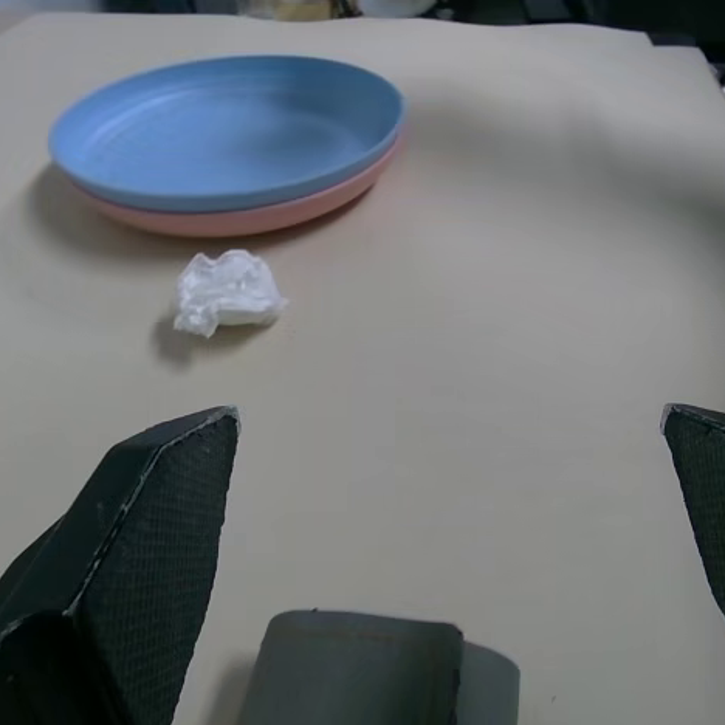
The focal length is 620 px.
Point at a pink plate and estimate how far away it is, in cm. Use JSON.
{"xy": [299, 209], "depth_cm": 30.3}
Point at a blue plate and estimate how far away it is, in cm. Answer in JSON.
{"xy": [231, 132], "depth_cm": 38.9}
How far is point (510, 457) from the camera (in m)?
0.218
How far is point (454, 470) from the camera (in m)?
0.215
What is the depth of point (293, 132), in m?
0.388
